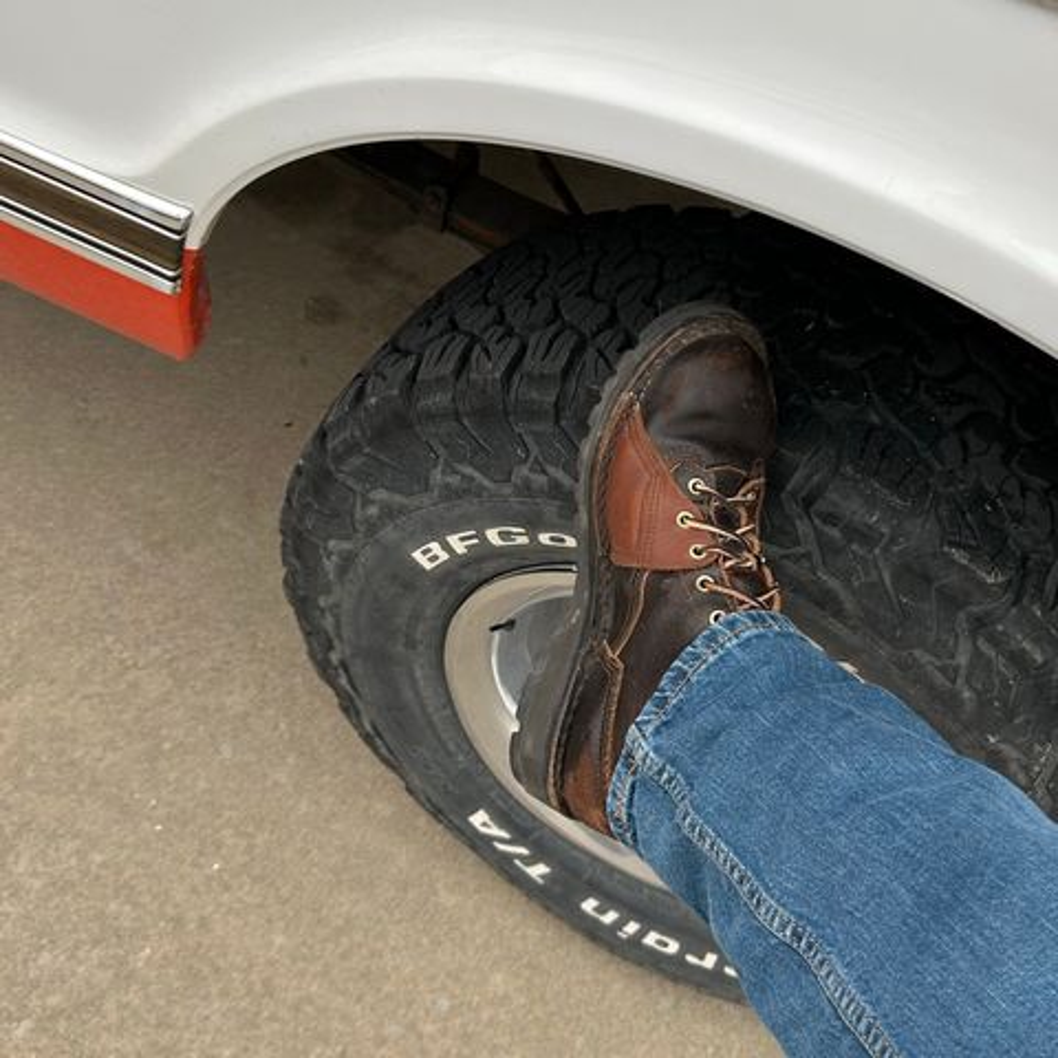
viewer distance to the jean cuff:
1.08 meters.
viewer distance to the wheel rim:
1.30 meters.
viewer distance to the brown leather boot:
1.13 meters.
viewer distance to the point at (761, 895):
0.98 meters.
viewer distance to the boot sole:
1.13 meters.
